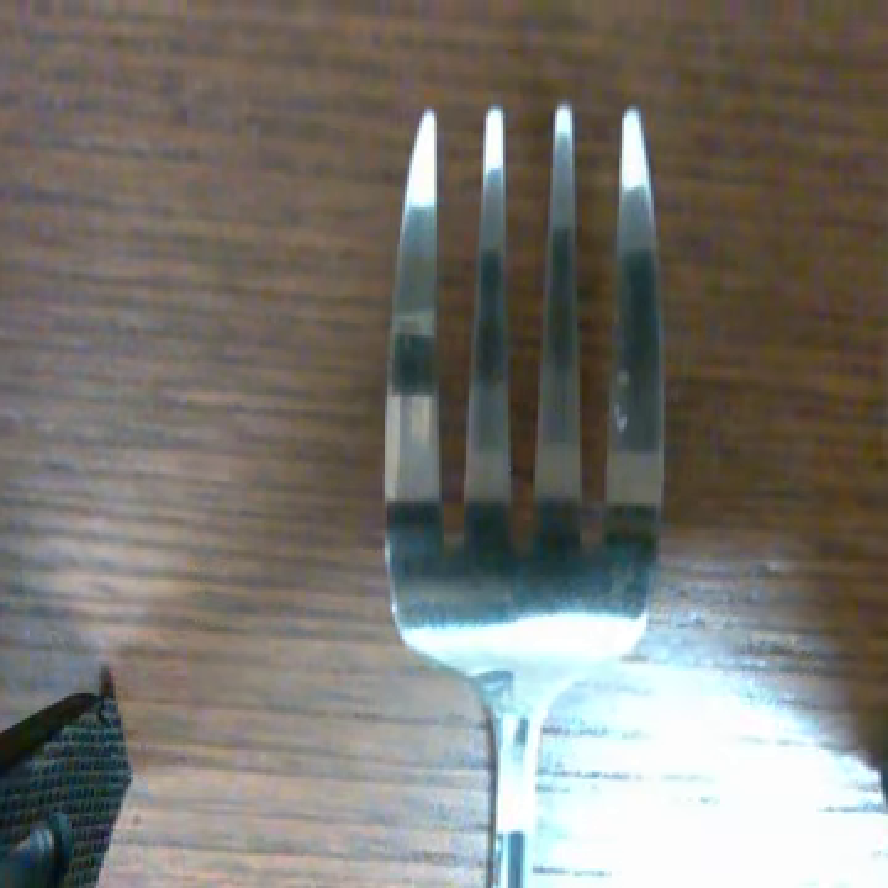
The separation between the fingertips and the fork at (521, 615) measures 0.02 meters.
